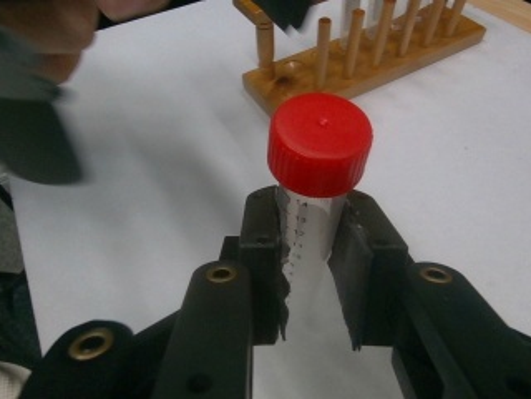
Could you estimate how far the red cap at x=319, y=125 is from the camera?
Answer: 5.9 cm
Edge to edge, how wide is the red cap at x=319, y=125?
Answer: 1.6 cm
